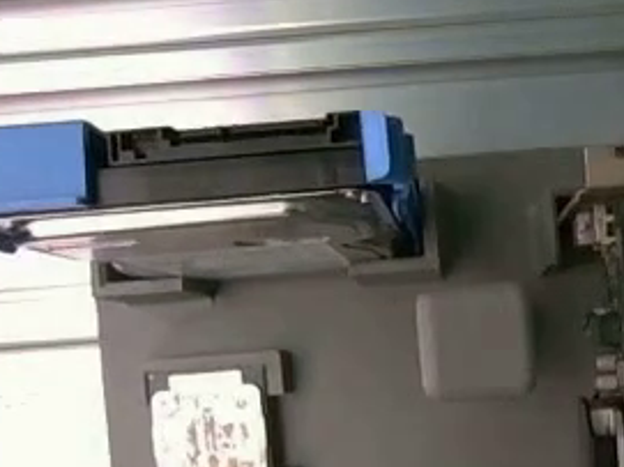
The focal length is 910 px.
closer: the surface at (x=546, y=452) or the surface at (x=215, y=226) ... the surface at (x=215, y=226)
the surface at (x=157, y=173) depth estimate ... 23.2cm
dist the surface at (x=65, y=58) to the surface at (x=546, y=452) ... 25.5cm
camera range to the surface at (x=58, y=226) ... 23.8cm
